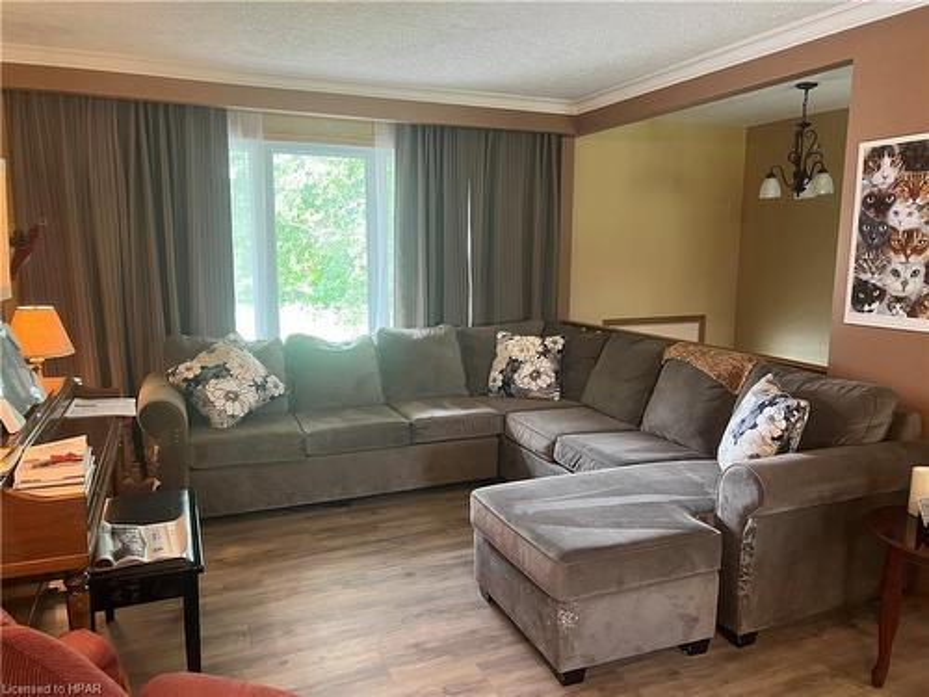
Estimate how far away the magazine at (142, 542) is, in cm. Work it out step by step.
Opposite edges: (96, 545), (189, 539)
Real size ≈ 29.4 cm
Size in pixels = sqrt((189 - 96)^2 + (545 - 539)^2) = 93 px
Focal length ≈ 680 px
Depth = focal length * real size / size in pixels = 680 * 29.4 / 93 = 215.0 cm
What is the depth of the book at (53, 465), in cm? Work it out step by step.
Opposite edges: (13, 470), (93, 470)
Real size ≈ 22.1 cm
Size in pixels = 93 - 13 = 80 px
Depth = focal length * real size / size in pixels = 680 * 22.1 / 80 = 187.9 cm
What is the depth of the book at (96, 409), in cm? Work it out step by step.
Opposite edges: (67, 408), (136, 407)
Real size ≈ 29.4 cm
Size in pixels = sqrt((136 - 67)^2 + (408 - 407)^2) = 69 px
Depth = focal length * real size / size in pixels = 680 * 29.4 / 69 = 289.7 cm
